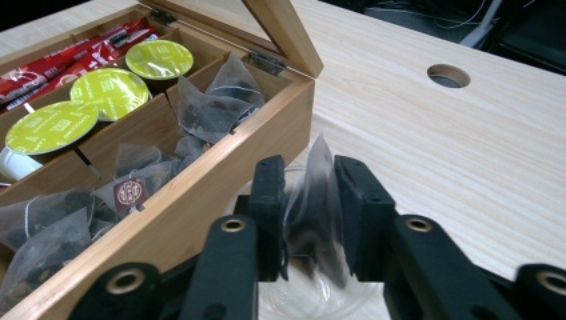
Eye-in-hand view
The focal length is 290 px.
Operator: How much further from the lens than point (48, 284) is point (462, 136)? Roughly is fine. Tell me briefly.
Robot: Depth difference is 16 centimeters.
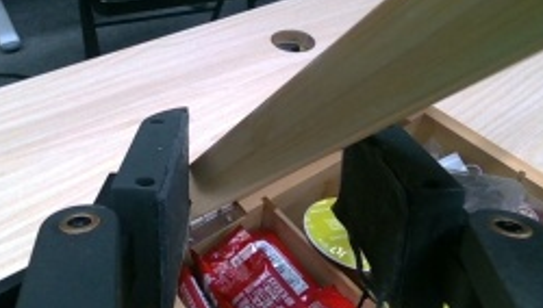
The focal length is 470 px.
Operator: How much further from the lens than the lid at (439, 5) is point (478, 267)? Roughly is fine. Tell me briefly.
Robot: Depth difference is 2 centimeters.
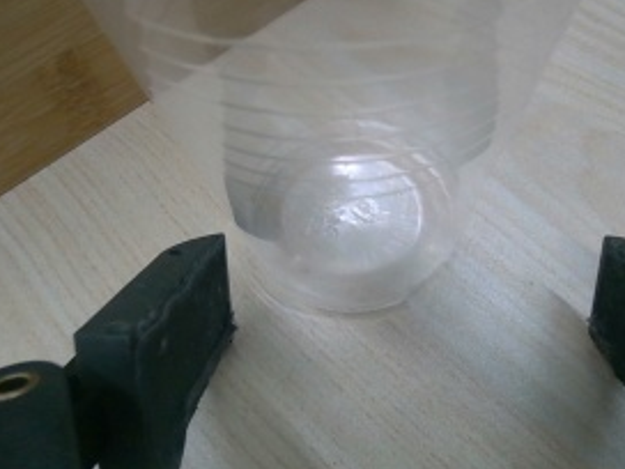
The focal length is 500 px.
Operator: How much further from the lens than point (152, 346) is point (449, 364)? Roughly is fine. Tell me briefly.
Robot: Depth difference is 3 centimeters.
